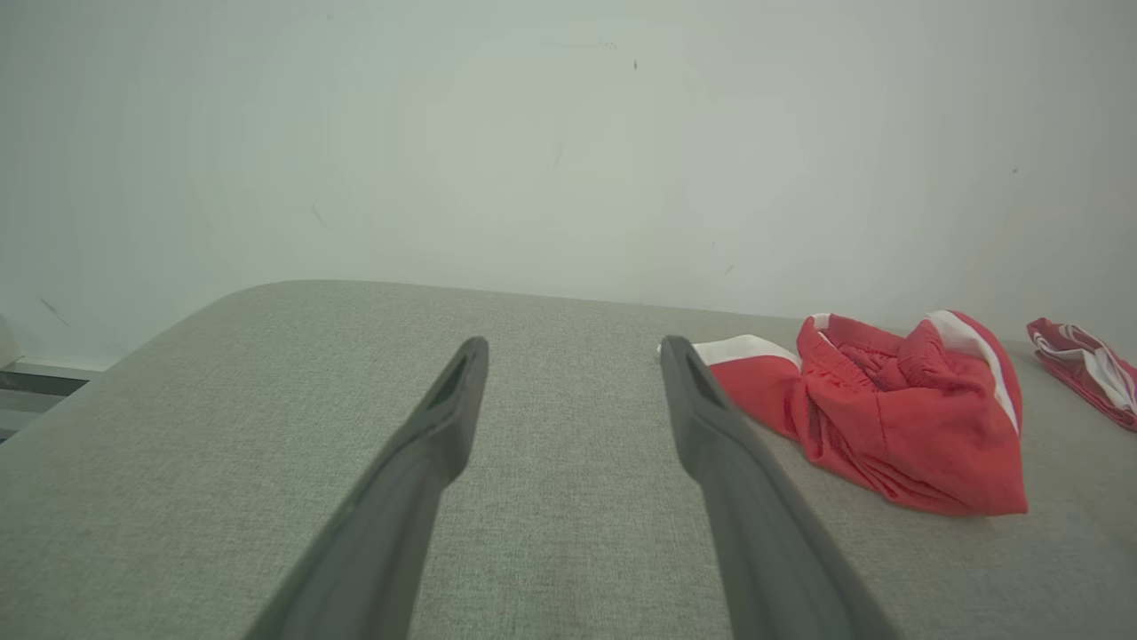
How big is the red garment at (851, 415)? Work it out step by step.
Actual size ≈ 16.2 cm
Endpoints: (754, 418), (1020, 412)
Size in the image = √((1020 - 754)² + (418 - 412)²) = 266 px
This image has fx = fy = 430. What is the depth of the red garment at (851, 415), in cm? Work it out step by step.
Depth = focal length · actual size / size in the image = 430 · 16.2 / 266 = 26.2 cm
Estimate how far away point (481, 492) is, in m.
0.232
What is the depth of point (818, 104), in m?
0.541
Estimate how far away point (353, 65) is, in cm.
50.7
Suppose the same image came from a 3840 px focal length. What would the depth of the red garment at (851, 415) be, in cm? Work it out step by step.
Depth = focal length · actual size / size in the image = 3840 · 16.2 / 266 = 233.9 cm
